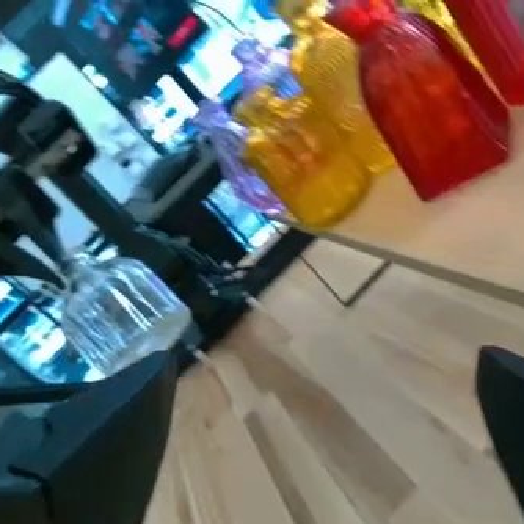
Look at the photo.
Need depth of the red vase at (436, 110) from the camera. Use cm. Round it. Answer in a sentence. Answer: From the viewpoint of this photo, the red vase at (436, 110) is 25 cm away.
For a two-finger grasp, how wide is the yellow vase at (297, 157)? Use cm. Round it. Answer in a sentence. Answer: The width of the yellow vase at (297, 157) is 6 cm.
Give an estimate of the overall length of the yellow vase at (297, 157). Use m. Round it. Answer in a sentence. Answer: Along its longest axis, the yellow vase at (297, 157) measures 0.10 m.
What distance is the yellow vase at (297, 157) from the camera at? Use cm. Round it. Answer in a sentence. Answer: The range from the camera to the yellow vase at (297, 157) is 33 cm.
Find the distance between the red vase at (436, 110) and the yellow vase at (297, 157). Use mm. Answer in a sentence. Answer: The distance of the red vase at (436, 110) from the yellow vase at (297, 157) is about 104 mm.
